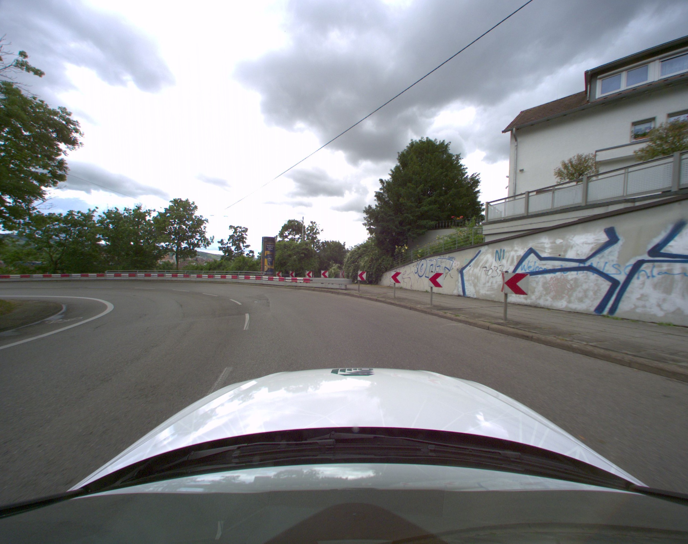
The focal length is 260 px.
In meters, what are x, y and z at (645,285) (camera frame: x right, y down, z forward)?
(7.52, 0.37, 6.54)

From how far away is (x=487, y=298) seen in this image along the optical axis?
11016mm

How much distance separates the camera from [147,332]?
7360 millimetres

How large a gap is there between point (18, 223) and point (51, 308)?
184 inches

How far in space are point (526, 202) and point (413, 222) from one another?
944 cm

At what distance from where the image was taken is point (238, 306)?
39.6 ft

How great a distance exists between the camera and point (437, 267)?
14.4 meters

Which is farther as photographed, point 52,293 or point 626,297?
point 52,293

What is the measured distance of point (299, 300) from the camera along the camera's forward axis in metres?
13.0

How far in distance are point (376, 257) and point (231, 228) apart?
2877cm

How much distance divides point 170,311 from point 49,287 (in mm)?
27449

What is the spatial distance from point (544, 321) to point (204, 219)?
39.3m

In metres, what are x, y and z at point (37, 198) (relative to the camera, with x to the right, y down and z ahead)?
(-13.38, -3.06, 11.06)

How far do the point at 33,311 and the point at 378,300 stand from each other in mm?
16597

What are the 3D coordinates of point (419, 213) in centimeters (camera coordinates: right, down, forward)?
(502, -398, 1832)

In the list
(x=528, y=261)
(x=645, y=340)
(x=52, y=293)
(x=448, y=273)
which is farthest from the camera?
(x=52, y=293)

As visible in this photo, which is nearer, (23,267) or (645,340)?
(645,340)

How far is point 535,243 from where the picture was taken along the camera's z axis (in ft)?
30.7

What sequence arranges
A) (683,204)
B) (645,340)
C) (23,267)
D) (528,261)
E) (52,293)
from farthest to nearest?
(23,267)
(52,293)
(528,261)
(683,204)
(645,340)

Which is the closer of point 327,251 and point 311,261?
point 311,261

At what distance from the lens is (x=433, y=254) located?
15595mm

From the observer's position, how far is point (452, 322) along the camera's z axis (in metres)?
7.04

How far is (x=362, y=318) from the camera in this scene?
321 inches
